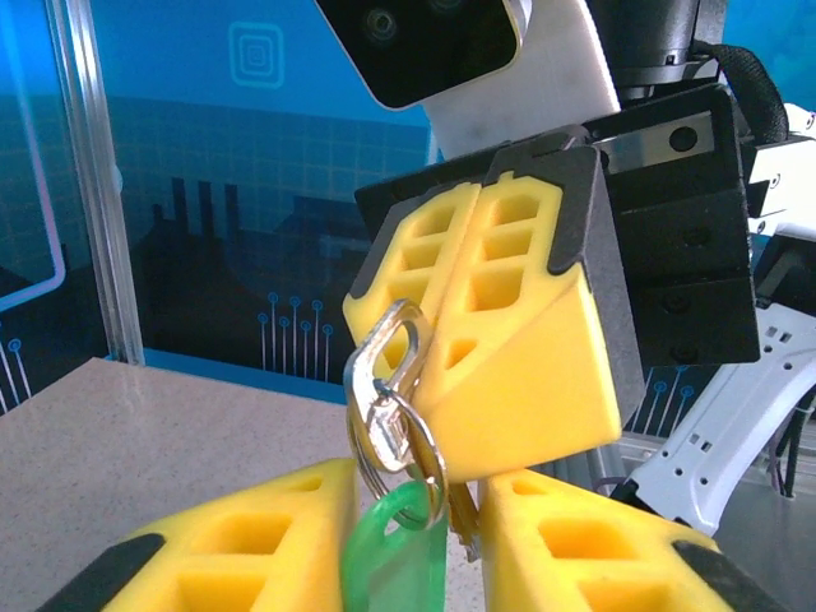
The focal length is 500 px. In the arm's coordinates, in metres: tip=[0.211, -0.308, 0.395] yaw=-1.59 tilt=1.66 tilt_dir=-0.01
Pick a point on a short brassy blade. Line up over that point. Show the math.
Short brassy blade: at (467, 520)
Going straight down, the gripper lands at: (414, 487)
Gap right in the picture ≈ 0.010 m
Gap up in the picture ≈ -0.006 m
Picture right, in the arm's axes = (cos(yaw), sin(yaw)) = (cos(-1.59), sin(-1.59)) = (-0.019, -1.000)
Picture up, in the arm's axes = (-sin(yaw), cos(yaw)) = (1.000, -0.019)
Move = gap right × picture right + gap up × picture up = 0.010 × (-0.019, -1.000) + (-0.006) × (1.000, -0.019) = (-0.006, -0.010) m
Target = tip + move = (0.211, -0.308) + (-0.006, -0.010) = (0.205, -0.318) m
Length of the move = √((-0.006)² + (-0.010)²) = 0.012 m
Lined up before the move (within 0.02 m)? 0.012 < 0.02, so yes
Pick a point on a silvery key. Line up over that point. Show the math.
Silvery key: at (385, 431)
Going straight down, the gripper lands at: (414, 487)
Gap right in the picture ≈ -0.006 m
Gap up in the picture ≈ -0.015 m (as if seen from straight overhead; perspective puts the point's pixel above the landing spot)
Picture right, in the arm's axes = (cos(yaw), sin(yaw)) = (cos(-1.59), sin(-1.59)) = (-0.019, -1.000)
Picture up, in the arm's axes = (-sin(yaw), cos(yaw)) = (1.000, -0.019)
Move = gap right × picture right + gap up × picture up = -0.006 × (-0.019, -1.000) + (-0.015) × (1.000, -0.019) = (-0.015, 0.006) m
Target = tip + move = (0.211, -0.308) + (-0.015, 0.006) = (0.196, -0.302) m
Length of the move = √((-0.015)² + 0.006²) = 0.016 m
Lined up before the move (within 0.02 m)? 0.016 < 0.02, so yes
